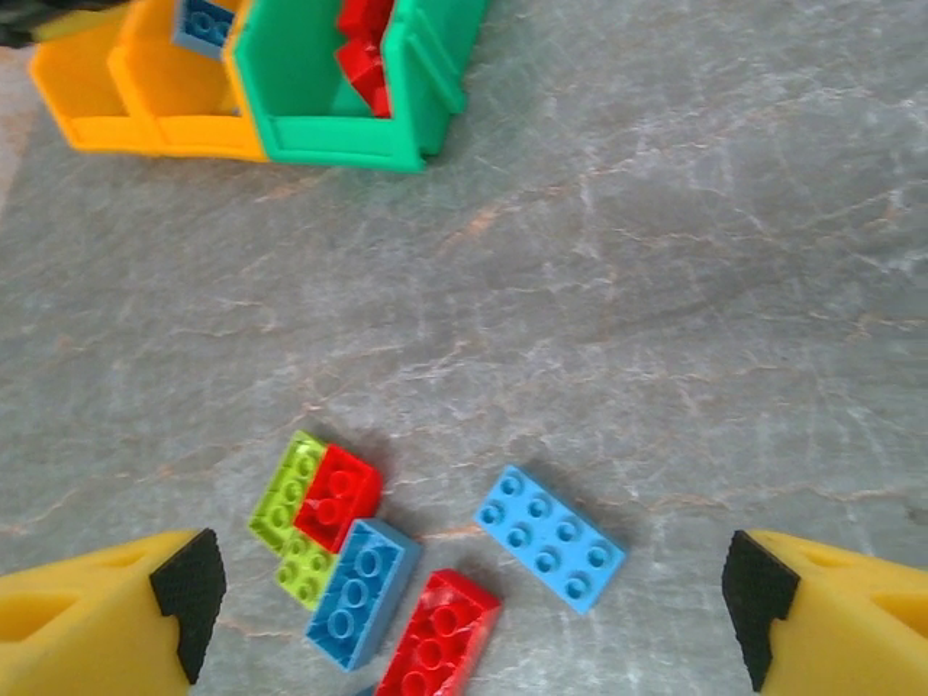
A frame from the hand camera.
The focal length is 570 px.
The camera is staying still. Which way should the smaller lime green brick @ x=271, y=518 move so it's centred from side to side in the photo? Right.
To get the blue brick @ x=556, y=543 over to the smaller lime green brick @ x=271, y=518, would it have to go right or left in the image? Left.
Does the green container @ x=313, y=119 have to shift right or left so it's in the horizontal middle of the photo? Right.
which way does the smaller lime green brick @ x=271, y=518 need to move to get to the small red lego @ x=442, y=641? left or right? Right.
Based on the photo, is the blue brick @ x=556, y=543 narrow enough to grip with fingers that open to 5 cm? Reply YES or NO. YES.
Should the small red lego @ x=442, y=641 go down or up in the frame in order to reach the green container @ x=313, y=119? Up.
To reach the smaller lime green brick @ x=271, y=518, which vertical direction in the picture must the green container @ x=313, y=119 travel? Down.
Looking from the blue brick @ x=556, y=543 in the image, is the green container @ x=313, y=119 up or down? Up.
